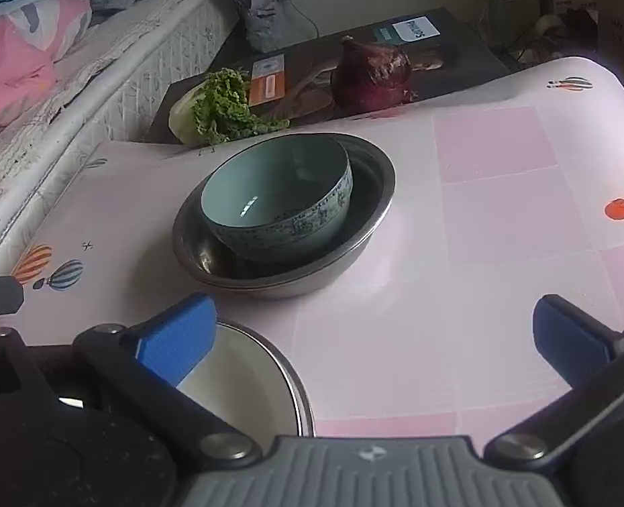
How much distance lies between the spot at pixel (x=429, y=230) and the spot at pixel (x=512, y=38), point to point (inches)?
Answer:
54.1 inches
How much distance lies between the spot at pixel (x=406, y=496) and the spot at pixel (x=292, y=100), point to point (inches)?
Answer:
27.9 inches
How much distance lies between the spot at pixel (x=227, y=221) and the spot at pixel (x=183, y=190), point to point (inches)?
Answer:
5.5 inches
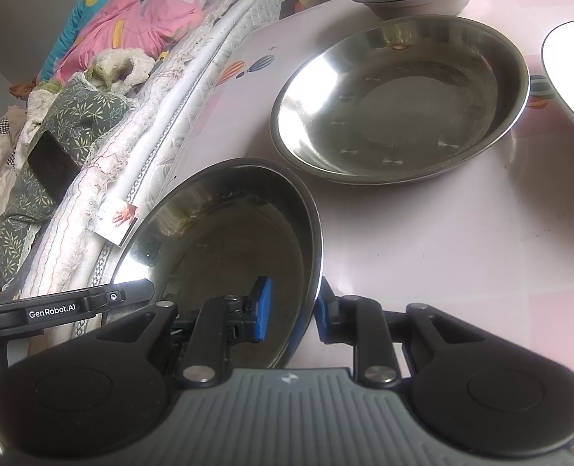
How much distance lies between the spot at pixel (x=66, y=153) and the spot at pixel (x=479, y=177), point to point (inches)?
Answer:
23.9 inches
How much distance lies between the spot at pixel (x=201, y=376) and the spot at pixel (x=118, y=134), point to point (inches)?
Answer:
18.1 inches
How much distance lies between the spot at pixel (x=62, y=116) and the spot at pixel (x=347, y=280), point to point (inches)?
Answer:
23.1 inches
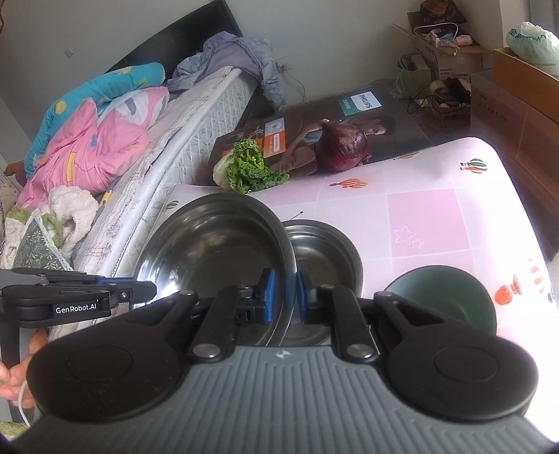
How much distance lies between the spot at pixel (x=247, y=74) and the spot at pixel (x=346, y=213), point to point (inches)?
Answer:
52.9 inches
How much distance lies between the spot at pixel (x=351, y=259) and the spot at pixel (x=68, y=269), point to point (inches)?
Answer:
23.4 inches
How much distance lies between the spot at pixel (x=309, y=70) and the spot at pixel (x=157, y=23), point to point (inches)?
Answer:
44.6 inches
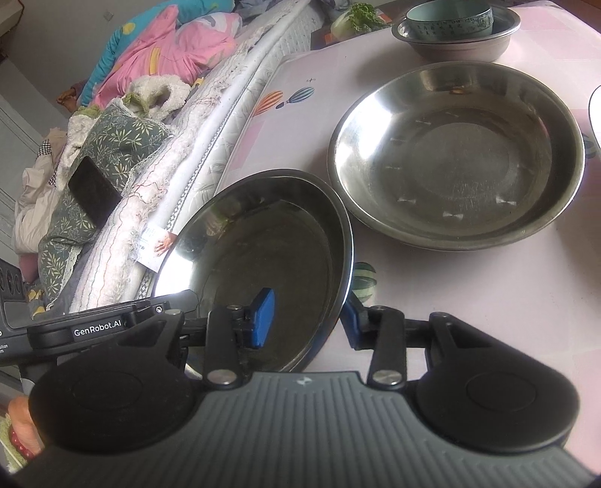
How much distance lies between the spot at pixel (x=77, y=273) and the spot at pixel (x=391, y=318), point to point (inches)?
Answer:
22.1 inches
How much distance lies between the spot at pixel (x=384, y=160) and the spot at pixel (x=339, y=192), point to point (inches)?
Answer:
3.0 inches
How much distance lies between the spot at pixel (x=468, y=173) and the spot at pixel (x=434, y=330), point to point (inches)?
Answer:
6.1 inches
